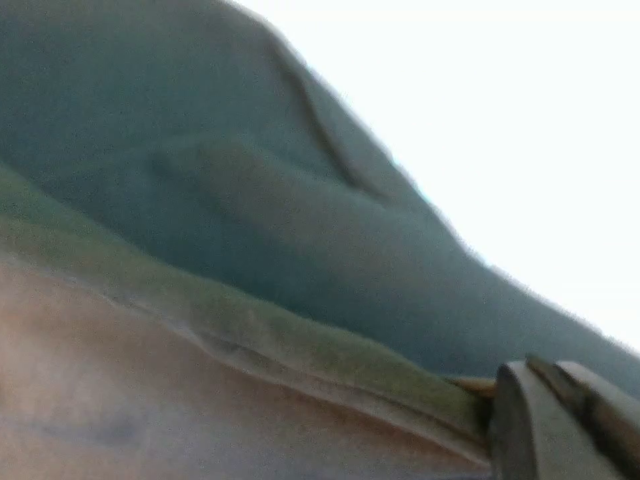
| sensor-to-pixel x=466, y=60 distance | 233mm |
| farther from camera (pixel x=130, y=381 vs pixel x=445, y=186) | Pixel x=445, y=186 |
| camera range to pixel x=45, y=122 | 235mm |
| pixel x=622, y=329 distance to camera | 214mm |
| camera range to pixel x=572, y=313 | 217mm |
